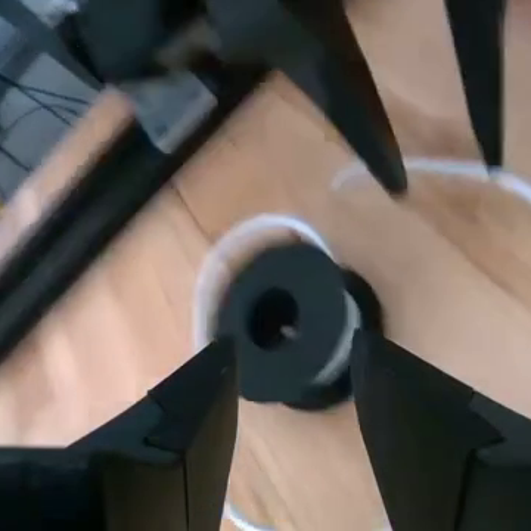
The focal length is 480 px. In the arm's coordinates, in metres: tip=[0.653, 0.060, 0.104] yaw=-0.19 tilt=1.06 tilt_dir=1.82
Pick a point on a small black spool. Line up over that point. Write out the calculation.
Small black spool: at (280, 310)
Spot straight below the gripper: (443, 431)
Gap right in the image: about -0.047 m
Gap up in the image: about 0.051 m
Image right, in the arm's axes = (cos(yaw), sin(yaw)) = (cos(-0.19), sin(-0.19)) = (0.982, -0.189)
Image up, in the arm's axes = (-sin(yaw), cos(yaw)) = (0.189, 0.982)
Move = gap right * image right + gap up * image up = -0.047 * (0.982, -0.189) + 0.051 * (0.189, 0.982) = (-0.037, 0.059) m
New position = tip + move = (0.653, 0.060) + (-0.037, 0.059) = (0.616, 0.119) m
Length of the move = sqrt((-0.037)^2 + 0.059^2) = 0.070 m
Already lined up (within 0.02 m)? 0.070 >= 0.02, so no
